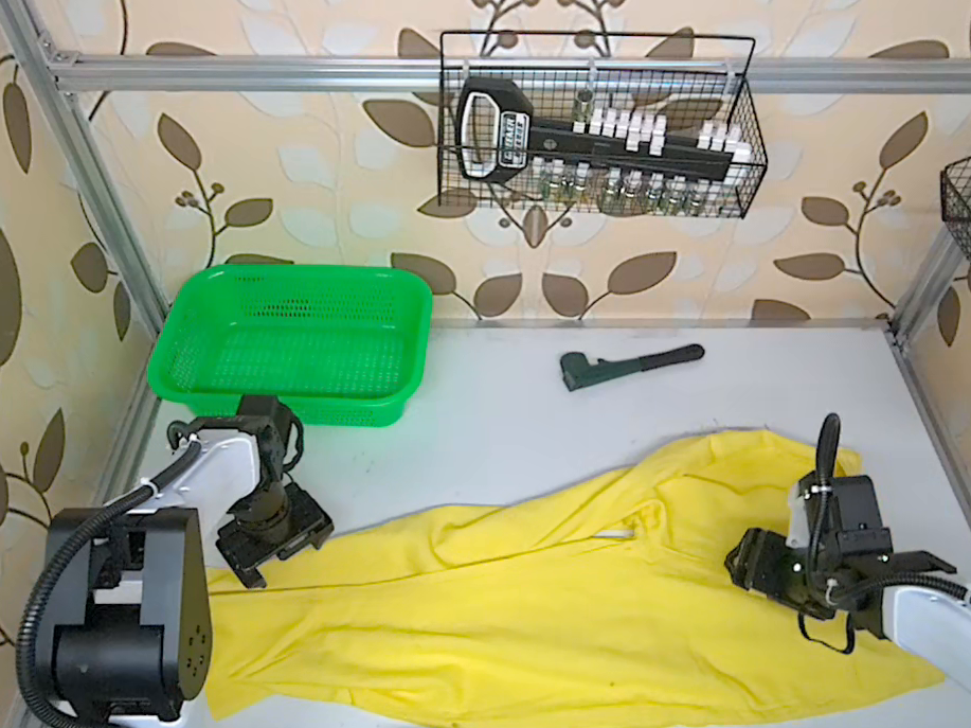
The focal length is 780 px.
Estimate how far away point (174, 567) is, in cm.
50.1
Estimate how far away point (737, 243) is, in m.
1.149
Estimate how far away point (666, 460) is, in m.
1.017
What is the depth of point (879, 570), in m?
0.645
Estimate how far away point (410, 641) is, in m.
0.883
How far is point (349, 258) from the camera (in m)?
1.168
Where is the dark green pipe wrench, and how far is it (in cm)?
(577, 371), 115.6 cm
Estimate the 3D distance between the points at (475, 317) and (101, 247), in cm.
56.0
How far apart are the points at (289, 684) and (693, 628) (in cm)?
46.7
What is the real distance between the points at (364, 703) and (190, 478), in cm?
39.1
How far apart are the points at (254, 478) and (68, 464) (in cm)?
45.6
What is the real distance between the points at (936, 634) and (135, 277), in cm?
110.7
